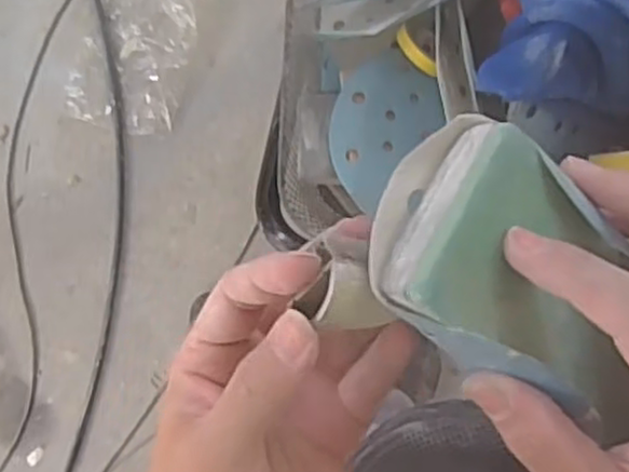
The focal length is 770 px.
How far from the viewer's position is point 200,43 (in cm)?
135.1

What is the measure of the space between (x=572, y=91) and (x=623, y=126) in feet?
0.234

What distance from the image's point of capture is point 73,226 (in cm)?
136.0

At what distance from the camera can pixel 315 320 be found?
25.9 cm

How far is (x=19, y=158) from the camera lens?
1367 millimetres

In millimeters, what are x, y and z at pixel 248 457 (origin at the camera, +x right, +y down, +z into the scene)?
(-23, 74, 262)

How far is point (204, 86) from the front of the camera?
1367 mm

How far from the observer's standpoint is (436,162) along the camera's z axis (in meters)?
0.270

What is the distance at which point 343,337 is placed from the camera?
31.3cm

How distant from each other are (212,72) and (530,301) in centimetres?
117.7

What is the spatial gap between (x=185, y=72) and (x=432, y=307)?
1183 mm

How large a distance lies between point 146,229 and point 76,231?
0.127 meters

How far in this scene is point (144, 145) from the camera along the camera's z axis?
4.418 feet

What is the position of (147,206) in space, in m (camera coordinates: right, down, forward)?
(-0.303, -0.054, 1.365)

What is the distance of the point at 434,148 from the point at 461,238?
0.130 ft

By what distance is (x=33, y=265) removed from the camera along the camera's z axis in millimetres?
1355

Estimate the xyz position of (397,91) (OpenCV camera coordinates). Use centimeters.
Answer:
(6.1, -10.9, 57.3)
